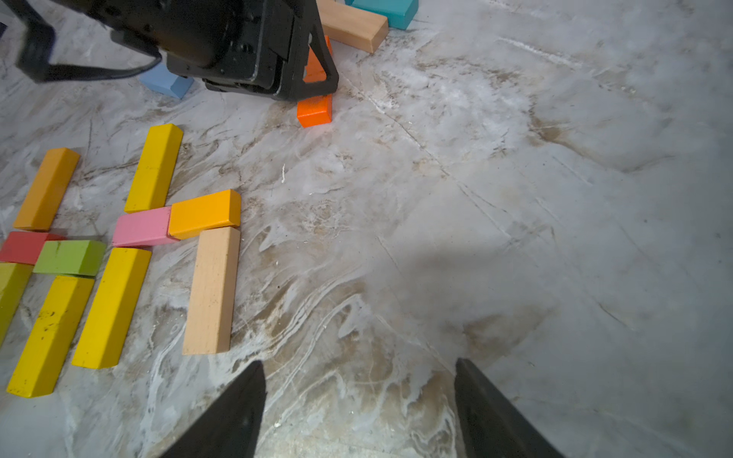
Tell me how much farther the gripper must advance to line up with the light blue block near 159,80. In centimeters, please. 26.6 centimeters
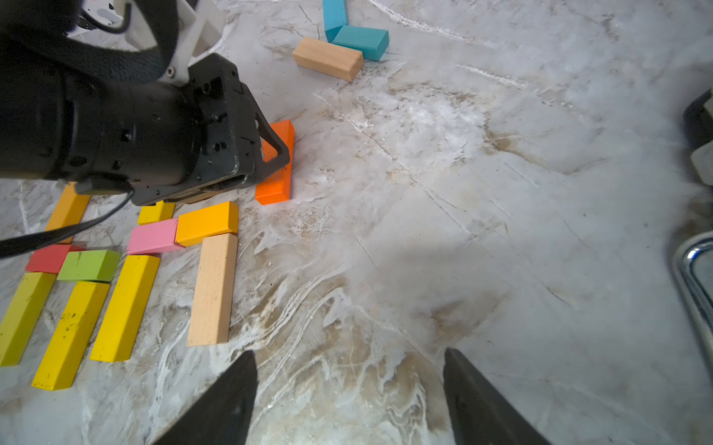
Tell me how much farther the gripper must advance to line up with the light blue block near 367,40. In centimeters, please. 27.3 centimeters
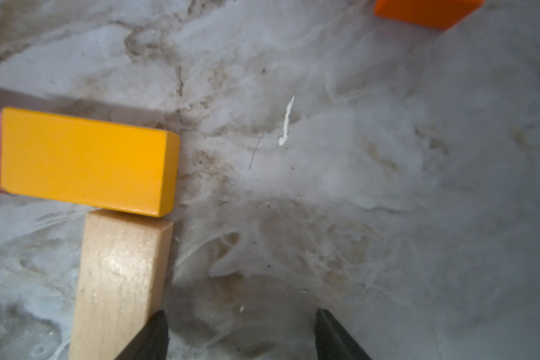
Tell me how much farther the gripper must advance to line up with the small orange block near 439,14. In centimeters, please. 3.2 centimeters
